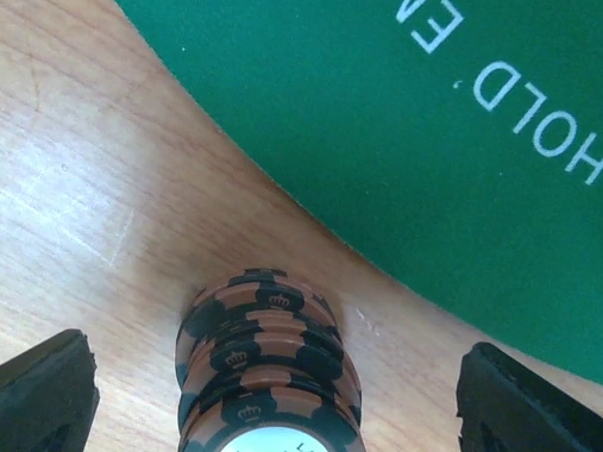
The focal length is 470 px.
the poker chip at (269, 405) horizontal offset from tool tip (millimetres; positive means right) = -2
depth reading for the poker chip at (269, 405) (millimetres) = 84
